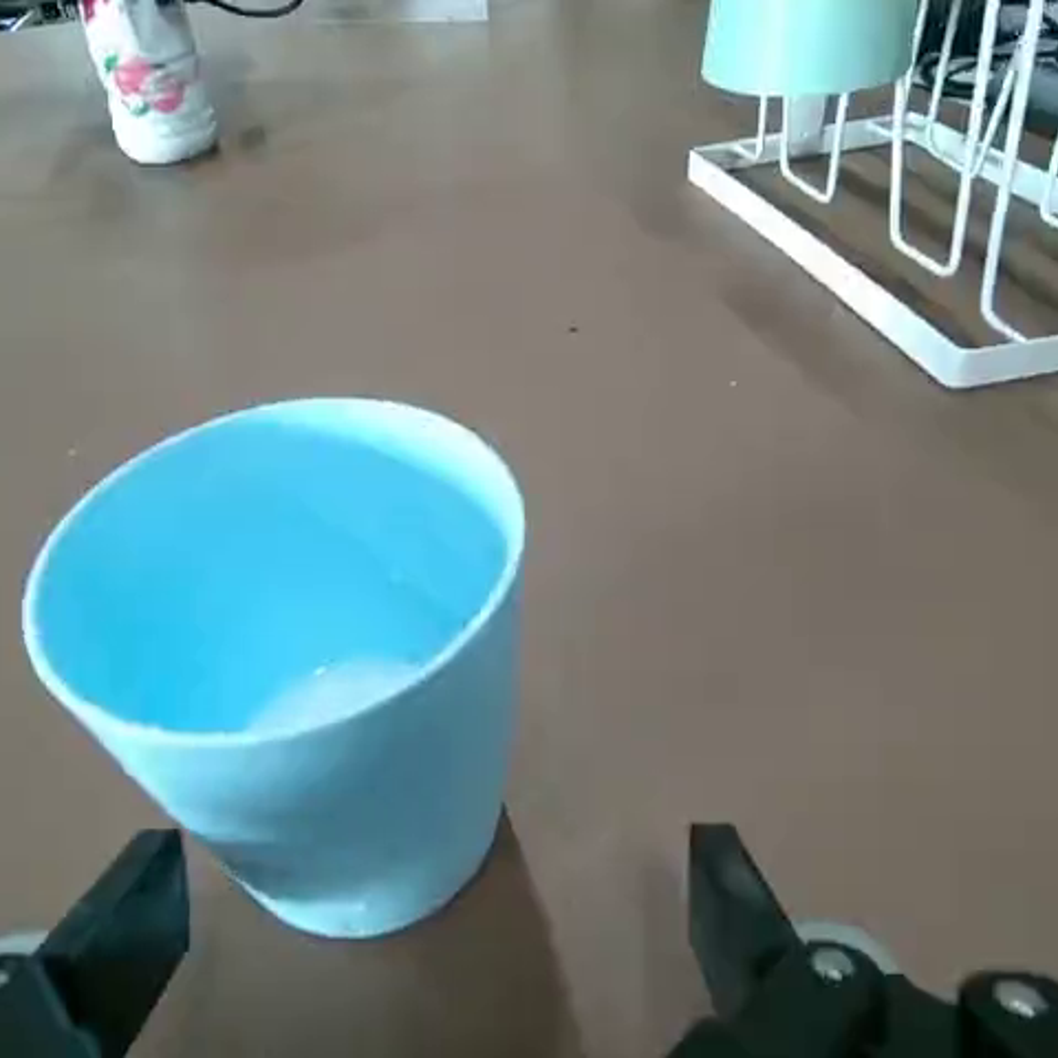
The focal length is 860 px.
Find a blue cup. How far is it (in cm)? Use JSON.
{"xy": [272, 611], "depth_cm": 17.7}
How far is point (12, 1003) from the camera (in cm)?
9.2
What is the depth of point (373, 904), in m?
0.155
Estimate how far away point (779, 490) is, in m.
0.260
